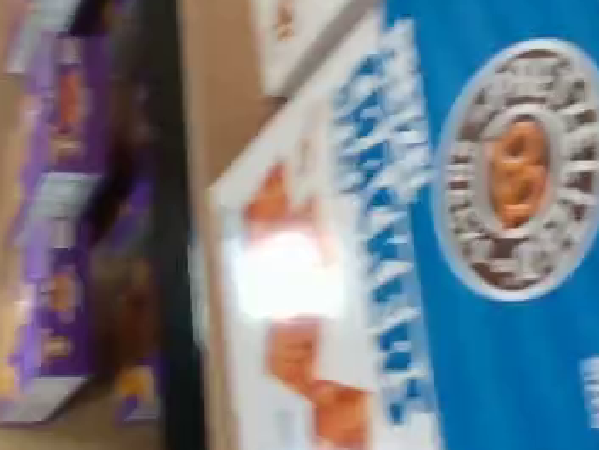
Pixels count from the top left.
farthest of the surface at (46, 425) and the surface at (481, 428) - The surface at (46, 425).
depth of the surface at (165, 201) - 17.4 inches.
dist the surface at (571, 418) to the surface at (448, 175) - 2.8 inches.
the surface at (571, 418) depth (from camera) - 8.2 inches.
depth offset the surface at (156, 24) relative to the surface at (324, 43) - 3.1 inches.
viewer distance to the surface at (448, 175) - 10.0 inches.
